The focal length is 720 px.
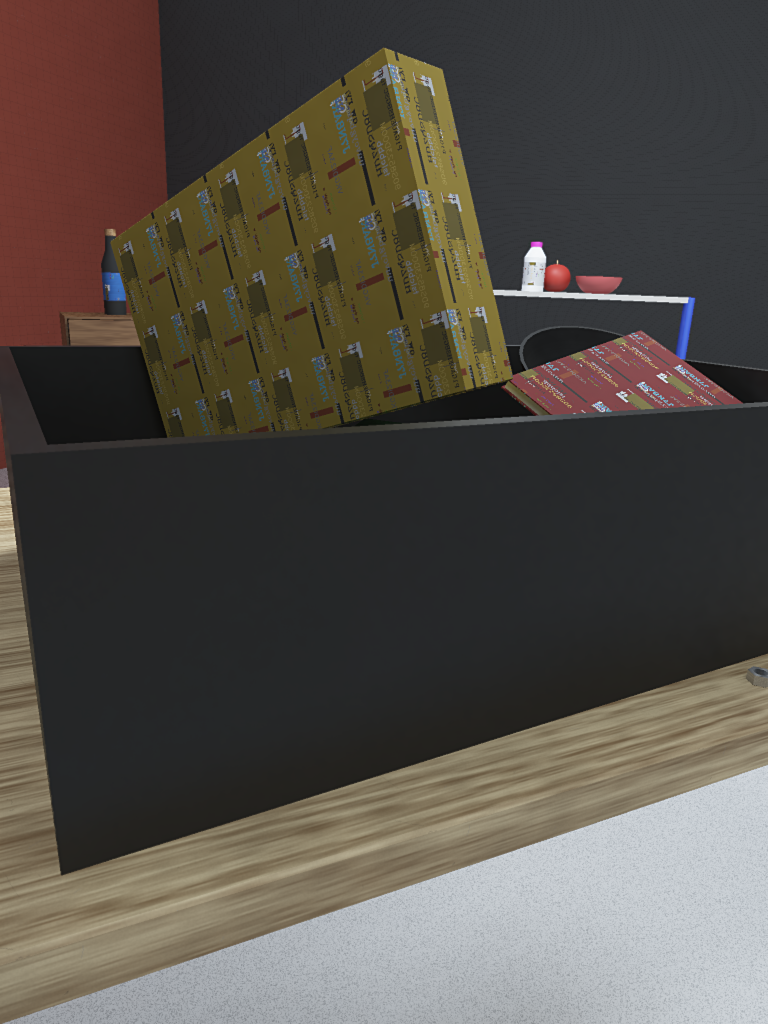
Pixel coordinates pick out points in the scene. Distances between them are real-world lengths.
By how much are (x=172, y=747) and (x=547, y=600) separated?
0.19 metres

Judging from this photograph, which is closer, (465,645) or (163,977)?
(465,645)

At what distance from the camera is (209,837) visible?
306mm

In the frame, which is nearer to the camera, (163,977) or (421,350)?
(421,350)

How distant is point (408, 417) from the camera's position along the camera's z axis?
0.75 metres

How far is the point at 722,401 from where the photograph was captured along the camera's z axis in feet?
1.97

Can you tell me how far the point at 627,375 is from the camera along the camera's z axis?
0.58 meters

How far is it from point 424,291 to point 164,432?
32.2cm

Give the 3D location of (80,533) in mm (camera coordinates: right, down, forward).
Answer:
(-106, 7, 250)

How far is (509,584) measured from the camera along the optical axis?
0.35 meters

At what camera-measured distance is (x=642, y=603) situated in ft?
1.33

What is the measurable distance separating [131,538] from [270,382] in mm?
265

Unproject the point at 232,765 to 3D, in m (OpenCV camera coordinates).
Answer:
(-0.065, 0.108, 0.307)

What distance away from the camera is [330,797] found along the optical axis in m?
0.33

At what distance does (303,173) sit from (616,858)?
1.17 metres

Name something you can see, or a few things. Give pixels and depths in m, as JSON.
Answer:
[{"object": "box", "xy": [320, 268], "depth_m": 0.450}]

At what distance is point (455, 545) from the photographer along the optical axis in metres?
0.33

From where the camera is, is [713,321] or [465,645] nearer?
[465,645]
